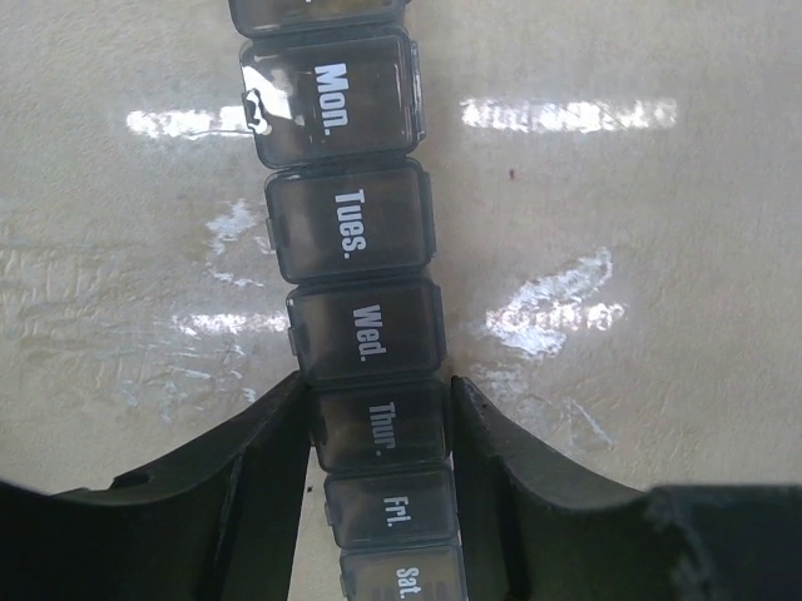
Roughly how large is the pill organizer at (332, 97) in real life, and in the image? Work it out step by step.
True size ~ 4.0 cm
Opposite edges: (245, 105), (418, 87)
Size in pixels = sqrt((418 - 245)**2 + (105 - 87)**2) = 174 px
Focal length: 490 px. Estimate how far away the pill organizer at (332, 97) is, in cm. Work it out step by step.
Distance = focal length * true size / size in pixels = 490 * 4.0 / 174 = 11.3 cm
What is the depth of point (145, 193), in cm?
13.9
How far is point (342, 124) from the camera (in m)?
0.112
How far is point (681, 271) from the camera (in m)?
0.146
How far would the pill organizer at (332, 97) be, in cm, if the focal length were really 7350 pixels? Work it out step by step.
Distance = focal length * true size / size in pixels = 7350 * 4.0 / 174 = 169.0 cm
